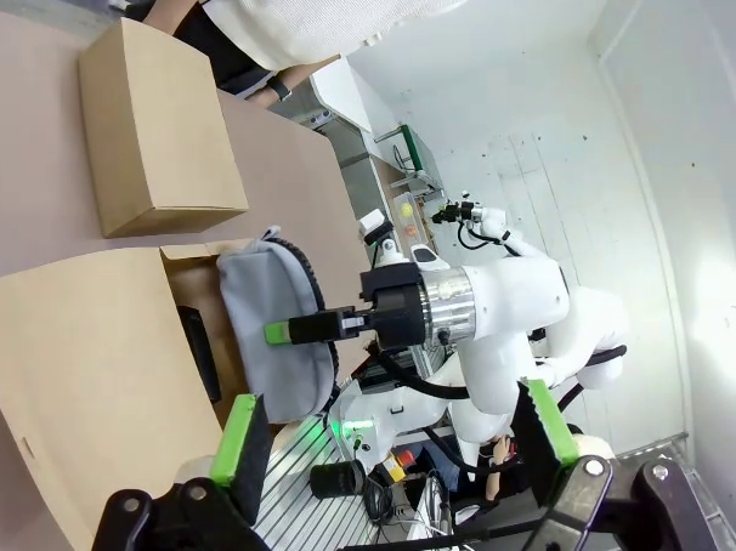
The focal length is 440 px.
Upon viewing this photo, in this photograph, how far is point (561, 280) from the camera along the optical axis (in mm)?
475

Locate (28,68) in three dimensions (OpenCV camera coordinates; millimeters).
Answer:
(-368, -228, 335)

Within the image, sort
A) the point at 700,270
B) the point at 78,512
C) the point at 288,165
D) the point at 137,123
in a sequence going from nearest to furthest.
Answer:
the point at 78,512, the point at 137,123, the point at 288,165, the point at 700,270

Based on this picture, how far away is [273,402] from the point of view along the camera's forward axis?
1.560 feet

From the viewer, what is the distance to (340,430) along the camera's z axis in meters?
1.039

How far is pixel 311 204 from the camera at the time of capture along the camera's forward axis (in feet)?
3.196

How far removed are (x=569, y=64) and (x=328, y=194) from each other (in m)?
2.955

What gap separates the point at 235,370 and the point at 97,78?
0.406 m

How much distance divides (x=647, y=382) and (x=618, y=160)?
185.9cm

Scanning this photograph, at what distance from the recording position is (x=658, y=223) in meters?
2.918

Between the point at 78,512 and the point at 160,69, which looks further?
the point at 160,69

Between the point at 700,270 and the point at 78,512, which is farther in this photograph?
the point at 700,270

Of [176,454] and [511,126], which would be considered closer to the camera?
[176,454]

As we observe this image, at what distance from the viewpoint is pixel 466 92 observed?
325.6 centimetres

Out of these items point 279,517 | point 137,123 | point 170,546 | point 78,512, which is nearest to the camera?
point 170,546

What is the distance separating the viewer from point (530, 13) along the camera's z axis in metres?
2.457

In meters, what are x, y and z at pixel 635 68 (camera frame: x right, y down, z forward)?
(1.846, -1.445, 2.410)

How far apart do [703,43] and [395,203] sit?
1.914 metres

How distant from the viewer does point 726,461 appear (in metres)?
2.321

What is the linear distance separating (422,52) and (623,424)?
3.417 m

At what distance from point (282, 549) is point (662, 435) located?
3.795m

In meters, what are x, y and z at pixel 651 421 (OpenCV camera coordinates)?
(2.485, 1.266, 3.141)

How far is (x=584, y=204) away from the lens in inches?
123.26
